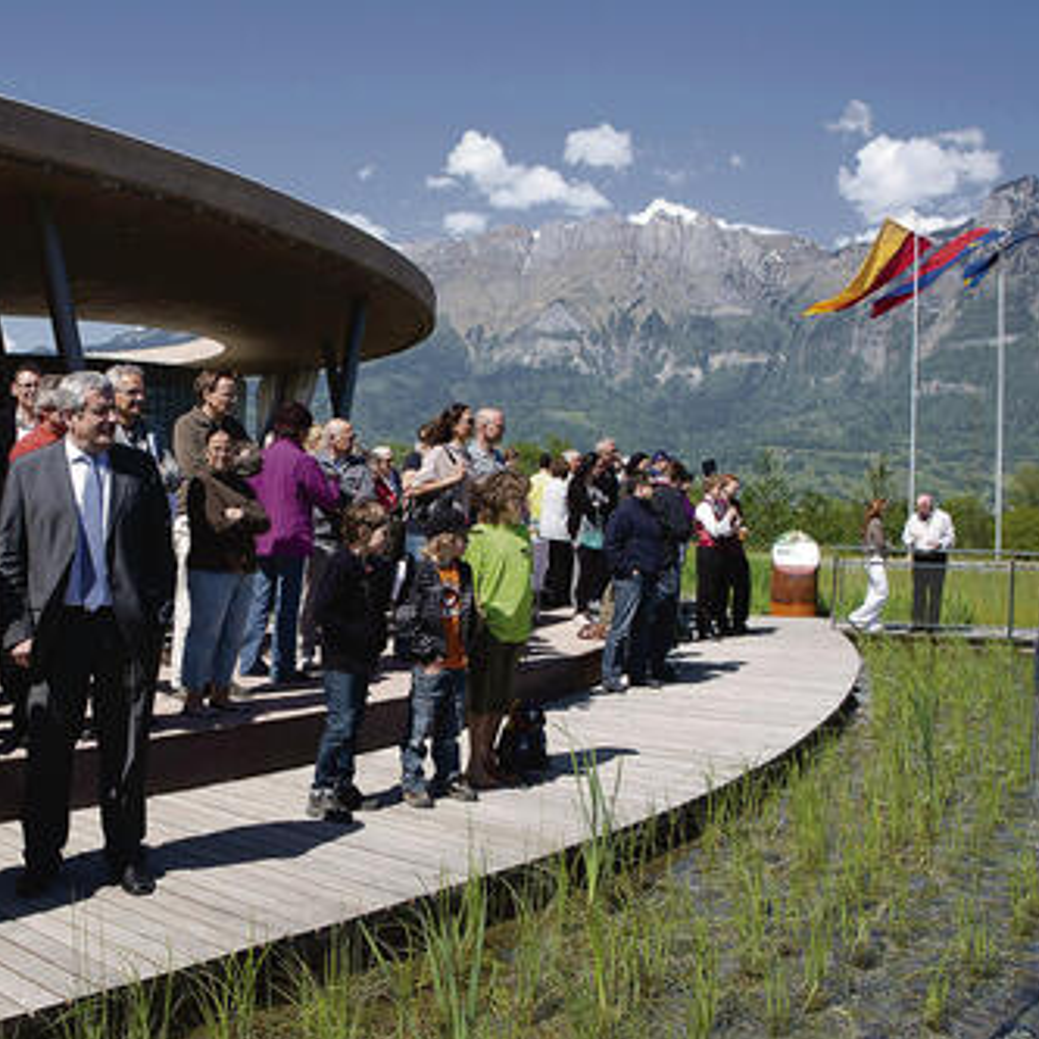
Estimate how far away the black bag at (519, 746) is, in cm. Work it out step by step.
Edges: (523, 705), (523, 778)
Physical span ≈ 40.3 cm
Span in the image = 778 - 705 = 73 px
Focal length ≈ 1230 px
Distance from the camera = focal length × physical span / span in the image = 1230 × 40.3 / 73 = 679.0 cm
